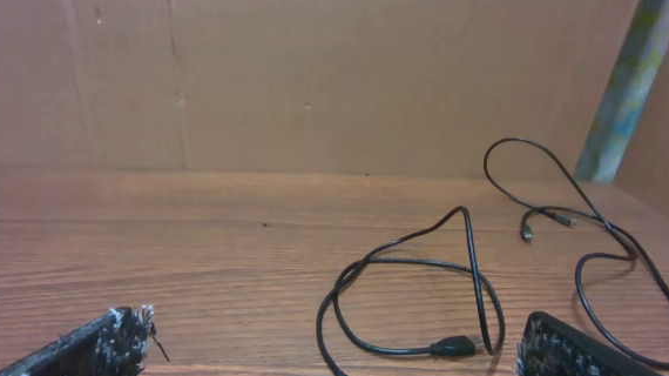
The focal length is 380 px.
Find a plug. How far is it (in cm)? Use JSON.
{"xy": [454, 346], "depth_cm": 31.0}
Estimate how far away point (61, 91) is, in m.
0.56
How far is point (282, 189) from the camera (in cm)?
57.0
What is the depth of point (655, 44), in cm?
58.8
